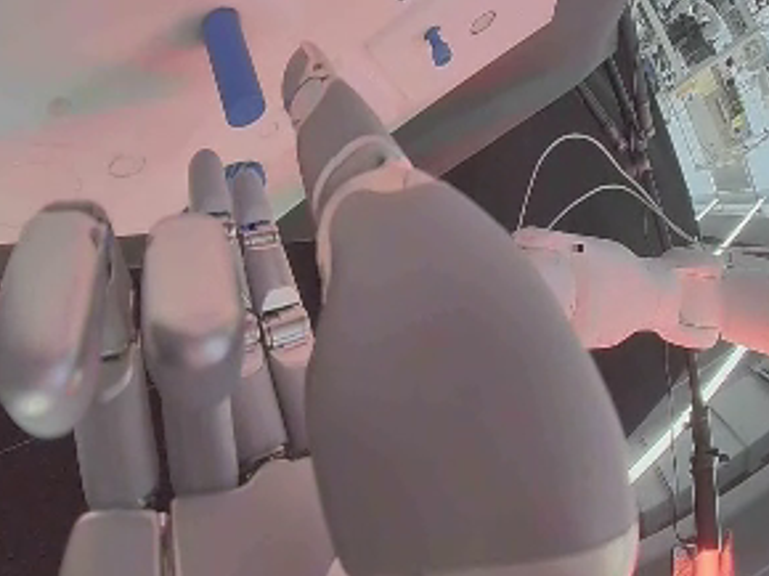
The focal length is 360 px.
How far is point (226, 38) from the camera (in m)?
0.13
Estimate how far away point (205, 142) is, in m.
0.22
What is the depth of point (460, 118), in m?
0.45
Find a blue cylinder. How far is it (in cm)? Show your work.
Position in the image: (224, 41)
Opposite edges: (215, 9), (249, 123)
Apparent size = √((249 - 215)² + (123 - 9)²) = 119 px
Actual size ≈ 4.6 cm
Depth = focal length × actual size / apparent size = 360 × 4.6 / 119 = 13.9 cm
